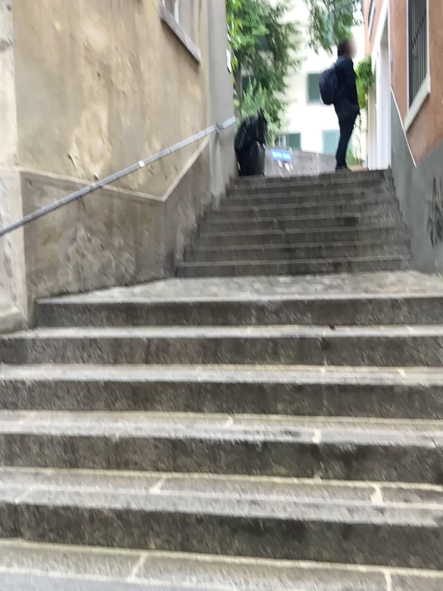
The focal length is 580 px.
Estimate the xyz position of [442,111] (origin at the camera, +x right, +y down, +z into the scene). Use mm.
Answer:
(1397, -1162, 3700)

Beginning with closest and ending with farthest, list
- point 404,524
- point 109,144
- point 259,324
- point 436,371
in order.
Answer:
point 404,524, point 436,371, point 259,324, point 109,144

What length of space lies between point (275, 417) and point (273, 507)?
48cm

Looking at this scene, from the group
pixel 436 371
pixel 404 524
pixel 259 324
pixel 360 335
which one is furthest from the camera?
pixel 259 324

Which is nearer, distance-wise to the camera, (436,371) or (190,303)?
(436,371)

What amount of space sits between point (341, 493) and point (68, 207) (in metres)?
2.49

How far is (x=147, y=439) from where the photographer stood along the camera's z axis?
7.84 feet

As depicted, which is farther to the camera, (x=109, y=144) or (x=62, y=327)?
(x=109, y=144)

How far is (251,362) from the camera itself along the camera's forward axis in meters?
2.80

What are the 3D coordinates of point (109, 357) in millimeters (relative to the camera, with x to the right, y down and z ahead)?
(-581, 321, 3020)

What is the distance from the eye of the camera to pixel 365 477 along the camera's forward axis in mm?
2165

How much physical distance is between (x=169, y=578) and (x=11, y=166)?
2357 mm

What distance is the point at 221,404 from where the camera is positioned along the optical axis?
258cm

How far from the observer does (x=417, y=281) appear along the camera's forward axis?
3.37 meters

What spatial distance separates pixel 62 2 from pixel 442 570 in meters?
3.80

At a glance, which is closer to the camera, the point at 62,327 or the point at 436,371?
the point at 436,371

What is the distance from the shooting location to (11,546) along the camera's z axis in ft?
7.00

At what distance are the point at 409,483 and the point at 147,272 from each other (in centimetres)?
302

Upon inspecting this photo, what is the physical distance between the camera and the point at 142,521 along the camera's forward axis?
2057 mm

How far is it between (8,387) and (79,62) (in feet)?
7.61

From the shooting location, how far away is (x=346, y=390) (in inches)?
99.7

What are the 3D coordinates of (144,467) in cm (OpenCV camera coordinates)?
(-31, 70, 237)

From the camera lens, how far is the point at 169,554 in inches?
80.8
